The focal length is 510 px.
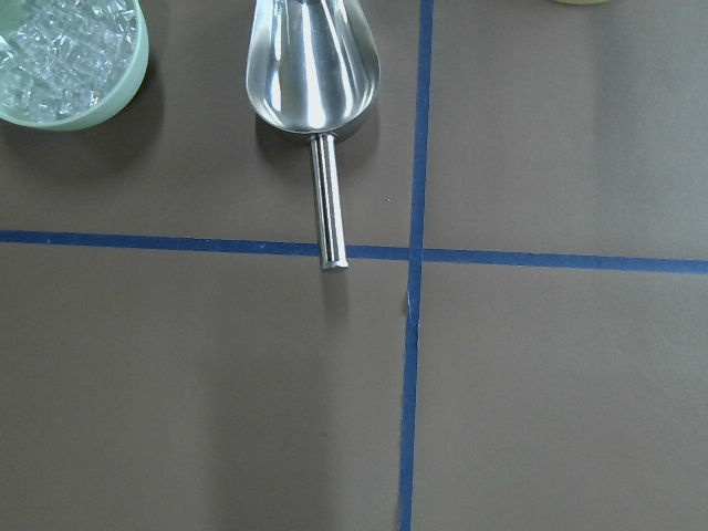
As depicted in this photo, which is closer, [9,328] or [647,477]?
[647,477]

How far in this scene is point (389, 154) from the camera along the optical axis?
1.305 feet

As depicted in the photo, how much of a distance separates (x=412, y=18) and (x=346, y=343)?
261 mm

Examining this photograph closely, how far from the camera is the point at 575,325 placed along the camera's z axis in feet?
1.253

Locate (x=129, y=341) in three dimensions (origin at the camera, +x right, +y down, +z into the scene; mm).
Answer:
(-173, 60, 393)

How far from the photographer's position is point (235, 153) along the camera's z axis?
0.402m

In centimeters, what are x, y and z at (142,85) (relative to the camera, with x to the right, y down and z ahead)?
(-17.1, -14.3, 40.9)

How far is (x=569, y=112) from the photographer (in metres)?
0.396

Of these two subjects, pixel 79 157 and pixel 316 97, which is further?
pixel 79 157

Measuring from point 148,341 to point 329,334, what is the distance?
13.9cm

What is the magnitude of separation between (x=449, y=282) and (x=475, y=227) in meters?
0.047

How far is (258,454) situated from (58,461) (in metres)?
0.153

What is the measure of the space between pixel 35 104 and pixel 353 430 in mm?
333

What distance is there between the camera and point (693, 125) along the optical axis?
39.1 centimetres

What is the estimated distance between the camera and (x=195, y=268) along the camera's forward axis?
0.396m

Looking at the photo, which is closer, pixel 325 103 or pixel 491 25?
pixel 325 103

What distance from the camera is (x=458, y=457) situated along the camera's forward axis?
1.236 feet

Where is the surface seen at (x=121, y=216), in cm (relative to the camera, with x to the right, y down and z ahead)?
(-18.4, -3.7, 40.1)

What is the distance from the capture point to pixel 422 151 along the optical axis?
397mm

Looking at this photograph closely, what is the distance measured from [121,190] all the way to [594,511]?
1.414ft

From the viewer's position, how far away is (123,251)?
399 millimetres
